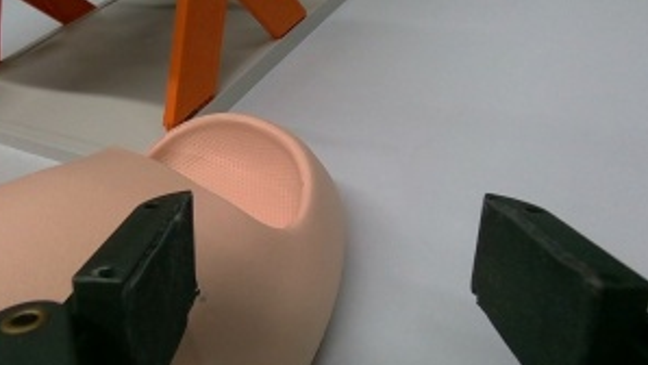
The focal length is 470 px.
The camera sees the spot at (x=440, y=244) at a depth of 18.3 centimeters.
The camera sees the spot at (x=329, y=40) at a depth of 32.9 centimeters.
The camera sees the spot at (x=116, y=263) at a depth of 6.8 centimeters.
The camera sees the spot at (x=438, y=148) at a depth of 22.6 centimeters.
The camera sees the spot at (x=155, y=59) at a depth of 32.7 centimeters.
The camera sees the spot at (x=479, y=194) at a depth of 20.0 centimeters.
